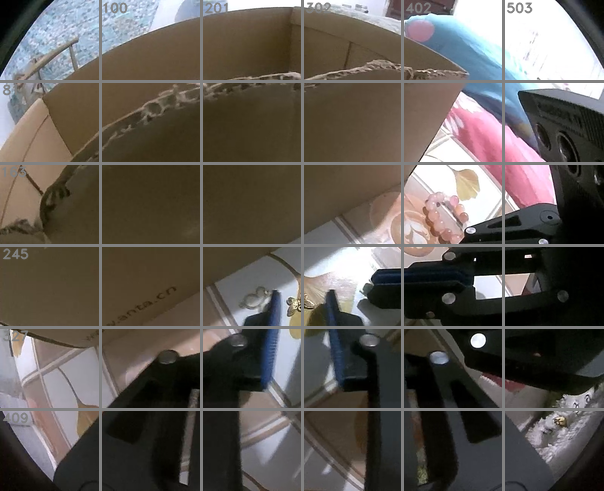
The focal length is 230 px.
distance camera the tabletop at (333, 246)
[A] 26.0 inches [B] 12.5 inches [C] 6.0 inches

C

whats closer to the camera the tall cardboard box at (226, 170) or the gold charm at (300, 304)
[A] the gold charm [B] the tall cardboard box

B

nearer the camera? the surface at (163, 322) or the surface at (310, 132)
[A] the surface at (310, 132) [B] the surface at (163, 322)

A

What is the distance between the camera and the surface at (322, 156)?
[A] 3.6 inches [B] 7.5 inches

A

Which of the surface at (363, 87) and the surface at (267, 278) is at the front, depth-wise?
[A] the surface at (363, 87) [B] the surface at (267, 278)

A

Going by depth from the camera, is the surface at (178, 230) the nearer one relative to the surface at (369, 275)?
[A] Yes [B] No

A

